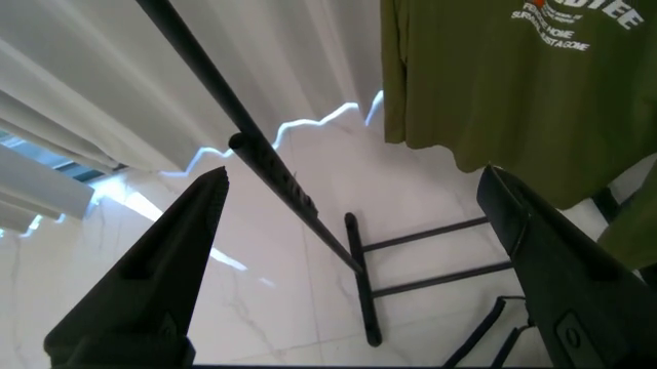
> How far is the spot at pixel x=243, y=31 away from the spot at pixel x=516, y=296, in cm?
107.8 cm
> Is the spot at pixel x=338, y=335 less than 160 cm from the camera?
yep
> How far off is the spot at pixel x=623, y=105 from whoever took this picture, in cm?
34.7 cm
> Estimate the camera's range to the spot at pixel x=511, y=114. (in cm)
46.2 cm
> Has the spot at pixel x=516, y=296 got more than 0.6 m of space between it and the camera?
yep
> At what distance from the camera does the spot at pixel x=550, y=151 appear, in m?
0.460 m
